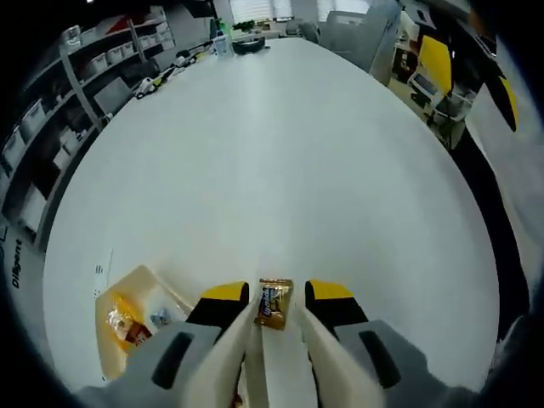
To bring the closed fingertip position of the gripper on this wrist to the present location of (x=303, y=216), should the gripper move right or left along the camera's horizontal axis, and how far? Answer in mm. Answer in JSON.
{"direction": "right", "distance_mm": 30}

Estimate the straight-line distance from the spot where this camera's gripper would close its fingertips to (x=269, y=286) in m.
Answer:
0.022

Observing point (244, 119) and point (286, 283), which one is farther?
point (244, 119)

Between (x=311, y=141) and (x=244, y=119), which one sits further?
(x=244, y=119)

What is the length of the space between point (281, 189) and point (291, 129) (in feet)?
0.363

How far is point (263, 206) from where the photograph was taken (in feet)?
0.607

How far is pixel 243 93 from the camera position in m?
0.345

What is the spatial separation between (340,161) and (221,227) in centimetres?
15.7

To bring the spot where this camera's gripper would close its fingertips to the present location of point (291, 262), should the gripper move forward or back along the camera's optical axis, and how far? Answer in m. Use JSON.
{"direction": "forward", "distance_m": 0.028}

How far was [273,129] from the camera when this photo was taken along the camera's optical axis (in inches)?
9.99

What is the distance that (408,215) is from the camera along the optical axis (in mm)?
158

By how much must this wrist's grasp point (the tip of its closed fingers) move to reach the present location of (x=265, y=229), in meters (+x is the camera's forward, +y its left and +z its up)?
(0.047, 0.007, 0.025)

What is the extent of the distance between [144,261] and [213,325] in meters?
0.167

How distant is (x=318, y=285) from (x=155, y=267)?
17.4 cm

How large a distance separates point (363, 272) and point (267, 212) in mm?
110

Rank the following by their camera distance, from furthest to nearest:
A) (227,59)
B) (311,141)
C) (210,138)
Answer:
1. (227,59)
2. (210,138)
3. (311,141)

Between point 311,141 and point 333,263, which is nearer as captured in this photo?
point 333,263

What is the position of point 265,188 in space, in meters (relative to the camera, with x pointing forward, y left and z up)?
(0.197, 0.011, 0.017)

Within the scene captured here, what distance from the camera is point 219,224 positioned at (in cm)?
18.0

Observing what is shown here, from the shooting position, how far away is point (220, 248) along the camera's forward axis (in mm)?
166

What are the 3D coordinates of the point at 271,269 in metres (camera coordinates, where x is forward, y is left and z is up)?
(0.150, 0.003, -0.058)

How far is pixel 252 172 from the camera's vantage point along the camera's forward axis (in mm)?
212

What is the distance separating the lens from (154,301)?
0.418 ft

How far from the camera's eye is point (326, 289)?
3.48 inches

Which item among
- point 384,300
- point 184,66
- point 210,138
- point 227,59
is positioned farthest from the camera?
point 184,66

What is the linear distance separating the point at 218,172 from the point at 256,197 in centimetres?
6.7

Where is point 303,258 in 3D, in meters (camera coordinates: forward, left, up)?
(0.152, -0.024, -0.049)
